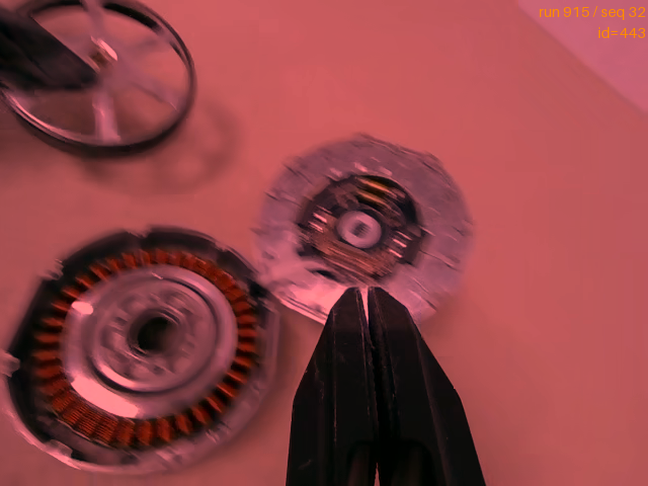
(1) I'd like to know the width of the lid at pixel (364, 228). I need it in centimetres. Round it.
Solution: 9 cm
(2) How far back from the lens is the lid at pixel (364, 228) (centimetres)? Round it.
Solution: 17 cm
